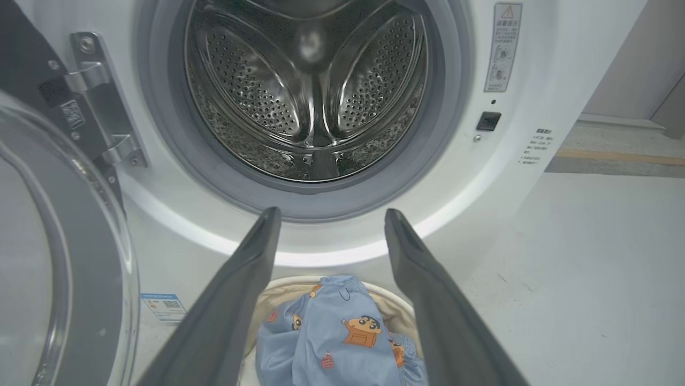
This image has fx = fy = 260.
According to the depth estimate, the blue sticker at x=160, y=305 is 456 mm from the camera.
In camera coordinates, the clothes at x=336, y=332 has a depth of 346 mm.
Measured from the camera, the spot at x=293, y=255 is 414 mm away.
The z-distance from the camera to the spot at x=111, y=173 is 250 mm.
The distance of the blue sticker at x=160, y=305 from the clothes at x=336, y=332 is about 335 mm.
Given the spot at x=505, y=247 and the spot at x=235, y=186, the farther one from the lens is the spot at x=505, y=247.
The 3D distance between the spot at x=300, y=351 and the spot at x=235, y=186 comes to 231 mm.
